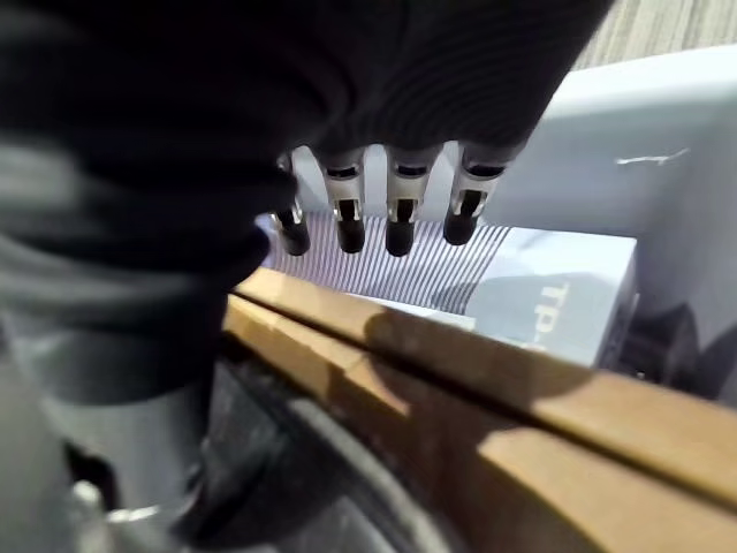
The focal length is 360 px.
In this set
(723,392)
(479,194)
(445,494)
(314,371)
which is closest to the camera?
(445,494)

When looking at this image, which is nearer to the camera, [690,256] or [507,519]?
[507,519]

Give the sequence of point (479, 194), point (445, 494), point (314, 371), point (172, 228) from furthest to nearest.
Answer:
1. point (479, 194)
2. point (314, 371)
3. point (445, 494)
4. point (172, 228)

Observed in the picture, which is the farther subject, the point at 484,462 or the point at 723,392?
the point at 723,392

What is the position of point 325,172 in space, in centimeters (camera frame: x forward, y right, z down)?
(13.0, -0.9, -4.4)

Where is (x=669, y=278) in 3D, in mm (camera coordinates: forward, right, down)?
(192, 169, -9)

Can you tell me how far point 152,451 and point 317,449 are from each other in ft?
0.13

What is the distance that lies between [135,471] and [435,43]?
9.4cm

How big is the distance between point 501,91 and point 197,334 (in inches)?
3.09

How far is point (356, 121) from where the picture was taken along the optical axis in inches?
3.27

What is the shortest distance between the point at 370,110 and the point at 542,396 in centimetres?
6.8

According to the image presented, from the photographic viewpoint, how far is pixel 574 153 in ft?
0.55

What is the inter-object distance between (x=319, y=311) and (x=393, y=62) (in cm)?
6.2

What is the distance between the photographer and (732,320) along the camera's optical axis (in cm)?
15.4

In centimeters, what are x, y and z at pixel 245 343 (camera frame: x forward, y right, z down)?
(11.9, -3.5, 1.6)

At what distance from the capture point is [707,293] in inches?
6.61

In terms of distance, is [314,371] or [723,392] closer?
[314,371]

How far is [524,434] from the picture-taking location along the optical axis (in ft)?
0.22

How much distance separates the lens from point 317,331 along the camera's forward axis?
101 mm

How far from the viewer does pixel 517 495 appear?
0.07 metres

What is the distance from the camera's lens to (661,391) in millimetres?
62

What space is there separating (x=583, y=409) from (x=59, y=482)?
18.0cm

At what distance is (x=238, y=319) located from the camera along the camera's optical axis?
12.5 centimetres
